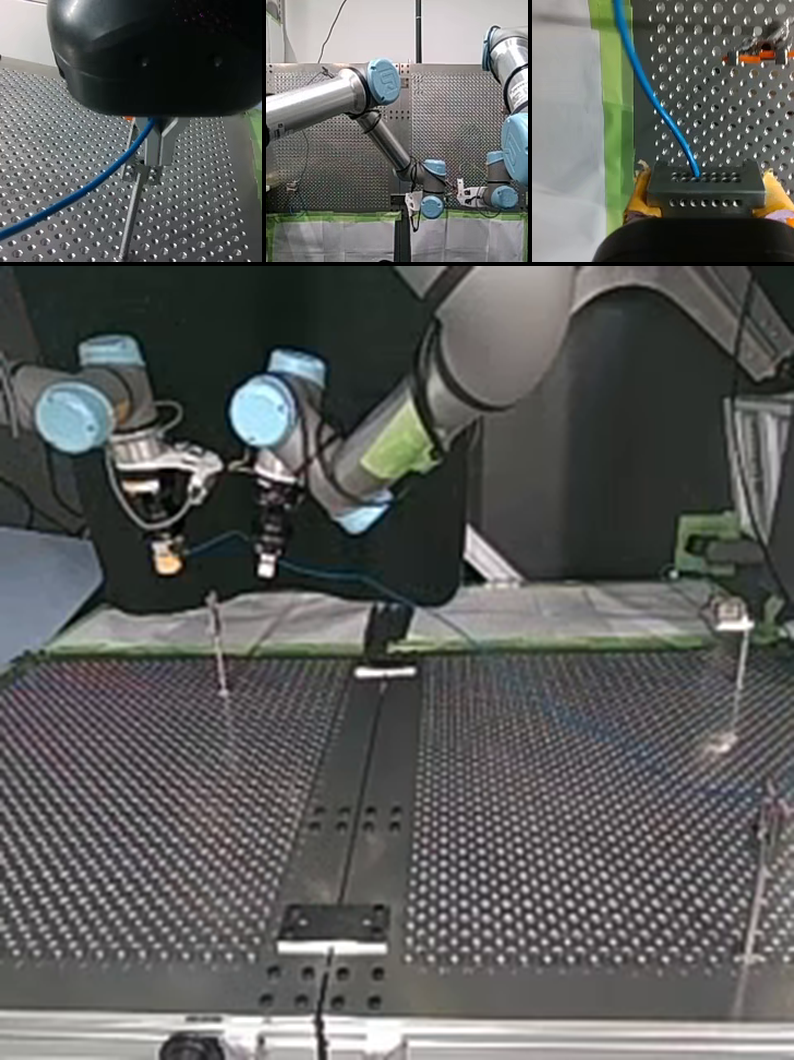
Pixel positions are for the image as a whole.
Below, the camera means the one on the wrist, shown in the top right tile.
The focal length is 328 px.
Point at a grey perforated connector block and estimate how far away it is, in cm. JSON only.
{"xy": [706, 184], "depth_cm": 11.6}
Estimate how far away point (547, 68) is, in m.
0.411
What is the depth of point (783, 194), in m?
0.120
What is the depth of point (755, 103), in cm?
34.9
